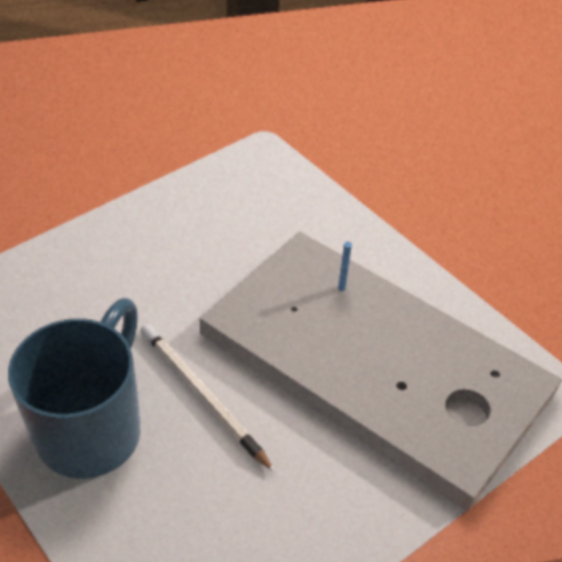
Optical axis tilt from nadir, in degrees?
43°
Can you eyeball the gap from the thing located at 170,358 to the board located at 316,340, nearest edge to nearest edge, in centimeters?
2.5 centimetres
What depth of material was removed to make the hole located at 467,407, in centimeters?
1.1 centimetres
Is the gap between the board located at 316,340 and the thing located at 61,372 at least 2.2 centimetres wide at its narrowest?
yes
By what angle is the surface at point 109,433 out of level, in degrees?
89°
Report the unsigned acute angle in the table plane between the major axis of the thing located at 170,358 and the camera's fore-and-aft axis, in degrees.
42°
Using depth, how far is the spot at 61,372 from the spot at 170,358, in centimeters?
7.4 centimetres
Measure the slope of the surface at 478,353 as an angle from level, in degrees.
0°
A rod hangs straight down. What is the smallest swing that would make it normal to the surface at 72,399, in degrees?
0°
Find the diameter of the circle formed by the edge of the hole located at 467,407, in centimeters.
2.9 centimetres
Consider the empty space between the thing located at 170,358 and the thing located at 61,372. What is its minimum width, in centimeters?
1.9 centimetres
